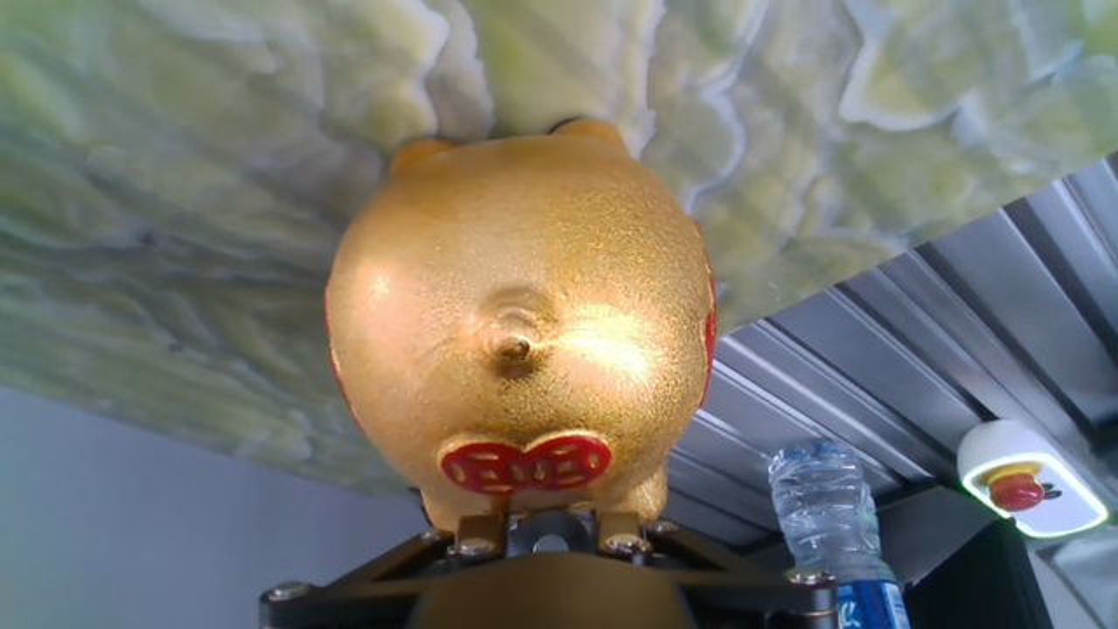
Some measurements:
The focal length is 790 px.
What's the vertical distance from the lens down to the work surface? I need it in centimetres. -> The camera is at 21.9 centimeters.
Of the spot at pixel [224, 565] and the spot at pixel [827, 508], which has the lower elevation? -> It's the spot at pixel [224, 565].
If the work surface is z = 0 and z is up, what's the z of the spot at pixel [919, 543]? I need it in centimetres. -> Its height is 3.1 centimeters.
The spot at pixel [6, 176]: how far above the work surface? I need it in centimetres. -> It's 0.0 centimeters up.
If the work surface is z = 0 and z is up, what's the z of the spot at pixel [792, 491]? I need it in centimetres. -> Its height is 2.9 centimeters.
